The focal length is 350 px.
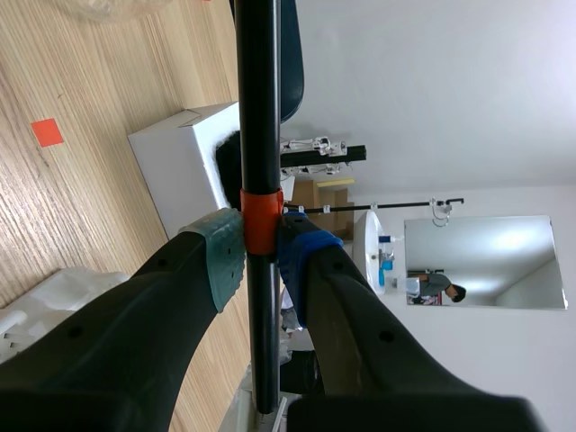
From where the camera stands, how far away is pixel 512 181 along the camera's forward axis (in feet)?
7.432

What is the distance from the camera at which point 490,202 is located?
237.1 cm

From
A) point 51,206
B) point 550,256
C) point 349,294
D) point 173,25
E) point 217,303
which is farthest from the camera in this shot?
point 550,256

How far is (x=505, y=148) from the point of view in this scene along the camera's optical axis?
1966 millimetres

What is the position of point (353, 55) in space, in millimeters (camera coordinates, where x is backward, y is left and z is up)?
(-1469, -249, 666)

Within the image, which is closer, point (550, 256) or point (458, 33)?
point (458, 33)

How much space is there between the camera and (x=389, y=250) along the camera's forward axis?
2.465m

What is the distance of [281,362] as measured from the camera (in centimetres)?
224.0

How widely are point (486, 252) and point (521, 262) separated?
216mm

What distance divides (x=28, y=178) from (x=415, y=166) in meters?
2.216

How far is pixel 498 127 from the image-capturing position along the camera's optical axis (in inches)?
71.00

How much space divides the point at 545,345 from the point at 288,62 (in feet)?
7.701

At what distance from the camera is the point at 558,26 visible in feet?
4.179

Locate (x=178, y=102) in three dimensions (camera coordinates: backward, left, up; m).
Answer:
(-0.424, 0.139, 0.135)

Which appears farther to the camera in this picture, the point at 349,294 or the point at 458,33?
the point at 458,33

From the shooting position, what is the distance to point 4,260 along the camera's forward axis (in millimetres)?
237

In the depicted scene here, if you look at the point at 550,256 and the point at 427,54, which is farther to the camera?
the point at 550,256

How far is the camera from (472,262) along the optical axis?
2375mm

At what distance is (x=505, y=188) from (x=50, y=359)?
274.9 cm

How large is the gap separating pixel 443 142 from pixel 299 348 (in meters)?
1.578

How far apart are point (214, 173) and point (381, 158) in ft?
6.424

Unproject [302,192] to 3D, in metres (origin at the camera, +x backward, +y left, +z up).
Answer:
(-2.316, -0.059, 0.144)

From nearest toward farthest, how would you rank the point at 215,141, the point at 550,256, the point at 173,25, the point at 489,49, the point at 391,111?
the point at 215,141
the point at 173,25
the point at 489,49
the point at 391,111
the point at 550,256
